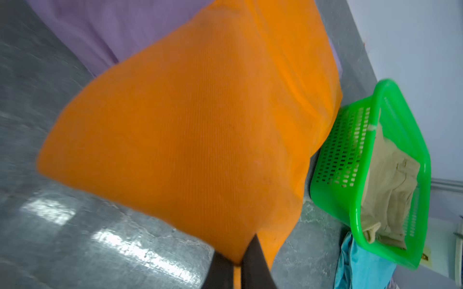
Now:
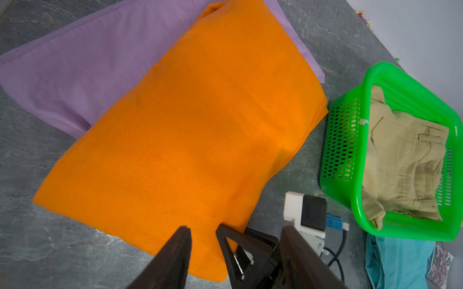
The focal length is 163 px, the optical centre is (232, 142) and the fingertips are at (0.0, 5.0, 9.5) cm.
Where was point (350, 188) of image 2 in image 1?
[349, 194]
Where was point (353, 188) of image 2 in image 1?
[354, 194]
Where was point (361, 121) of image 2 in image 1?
[369, 127]
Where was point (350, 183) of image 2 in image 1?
[349, 189]
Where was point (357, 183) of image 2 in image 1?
[359, 190]
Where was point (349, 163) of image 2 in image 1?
[348, 170]
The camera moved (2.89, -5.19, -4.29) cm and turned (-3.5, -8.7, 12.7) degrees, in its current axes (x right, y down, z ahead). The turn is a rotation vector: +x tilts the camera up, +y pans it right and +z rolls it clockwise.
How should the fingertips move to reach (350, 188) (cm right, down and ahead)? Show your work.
In image 1: (349, 194)
Lens distortion: small
Without the rotation = (349, 194) rotated by (3.5, 8.7, -12.7) degrees = (398, 157)
Disparity in x = 398 - 350 = 48 px
Pixels from centre = 398 - 232 = 166 px
Depth = (focal length × move right - pixels from centre × move ahead) / disparity = (163 × 2.89 - 166 × (-4.29)) / 48 = (471.07 - (-712.14)) / 48 = 1183.21 / 48 = 24.7 cm
Right of the camera ≈ 18.0 cm
Down from the camera ≈ 6.5 cm
From the fingertips = (right, down, depth) - fingertips = (18.0, 6.5, 24.7) - (0.0, 5.0, 9.5) = (18.0, 1.5, 15.2) cm
Between the fingers? no
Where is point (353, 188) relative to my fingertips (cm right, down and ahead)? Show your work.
In image 1: (354, 194)
Lens distortion: small
Without the rotation = (354, 194) rotated by (3.5, 8.7, -12.7) degrees = (405, 156)
Disparity in x = 405 - 353 = 52 px
Pixels from centre = 405 - 232 = 173 px
Depth = (focal length × move right - pixels from centre × move ahead) / disparity = (163 × 2.89 - 173 × (-4.29)) / 52 = (471.07 - (-742.17)) / 52 = 1213.24 / 52 = 23.3 cm
Right of the camera ≈ 17.4 cm
Down from the camera ≈ 6.3 cm
From the fingertips = (right, down, depth) - fingertips = (17.4, 6.3, 23.3) - (0.0, 5.0, 9.5) = (17.4, 1.3, 13.8) cm
Between the fingers? no
